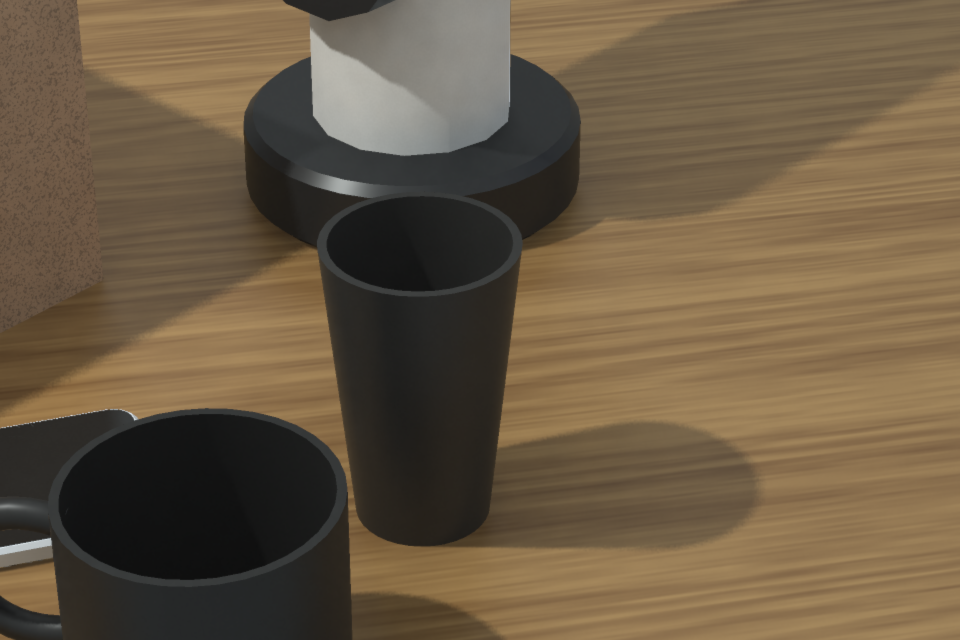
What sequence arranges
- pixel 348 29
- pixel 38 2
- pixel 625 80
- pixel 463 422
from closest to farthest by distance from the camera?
pixel 463 422, pixel 38 2, pixel 348 29, pixel 625 80

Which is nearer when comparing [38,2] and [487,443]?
[487,443]

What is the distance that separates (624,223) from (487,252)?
203 millimetres

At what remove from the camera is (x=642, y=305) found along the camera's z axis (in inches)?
36.35

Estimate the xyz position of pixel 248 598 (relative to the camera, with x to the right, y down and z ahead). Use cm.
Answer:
(-6.4, 7.7, 66.5)

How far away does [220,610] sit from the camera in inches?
26.13

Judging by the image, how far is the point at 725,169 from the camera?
1.015m

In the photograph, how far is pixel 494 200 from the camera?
93.9 cm

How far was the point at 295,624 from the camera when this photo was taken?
68.0 centimetres

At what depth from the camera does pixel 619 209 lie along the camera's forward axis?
98.6 centimetres

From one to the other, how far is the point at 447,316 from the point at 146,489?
0.351 ft

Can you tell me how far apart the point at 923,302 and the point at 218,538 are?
316 millimetres

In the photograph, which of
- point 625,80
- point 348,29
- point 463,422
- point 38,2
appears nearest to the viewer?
point 463,422

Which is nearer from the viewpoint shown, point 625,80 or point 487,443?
point 487,443

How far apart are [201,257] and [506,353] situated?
0.723 ft

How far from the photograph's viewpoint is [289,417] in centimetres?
85.9

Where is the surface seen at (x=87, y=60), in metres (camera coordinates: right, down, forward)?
(-0.181, -0.119, 1.100)

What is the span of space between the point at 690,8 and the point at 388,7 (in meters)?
0.270

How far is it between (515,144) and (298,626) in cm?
32.7

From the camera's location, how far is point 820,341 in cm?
90.2

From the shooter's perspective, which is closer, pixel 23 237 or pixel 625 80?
pixel 23 237

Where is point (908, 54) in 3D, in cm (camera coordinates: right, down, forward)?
(19.9, -12.3, 110.8)

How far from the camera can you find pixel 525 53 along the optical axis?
3.635 feet
